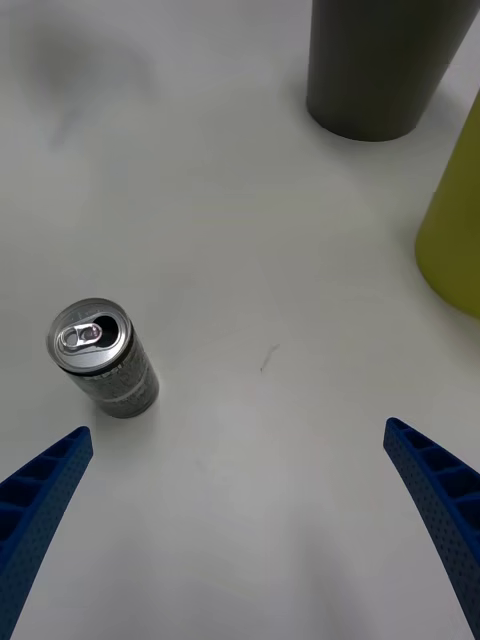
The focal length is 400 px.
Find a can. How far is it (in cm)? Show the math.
Pixel: (100, 355)
Endpoints: (78, 385), (134, 331)
Span in the image = √((134 - 78)² + (385 - 331)²) = 78 px
Actual span ≈ 5.1 cm
Depth = focal length · actual span / span in the image = 400 · 5.1 / 78 = 26.2 cm
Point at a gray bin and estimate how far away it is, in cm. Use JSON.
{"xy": [386, 60], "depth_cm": 41.1}
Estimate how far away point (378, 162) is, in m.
0.478
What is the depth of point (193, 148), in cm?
48.7
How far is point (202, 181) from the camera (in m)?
0.458
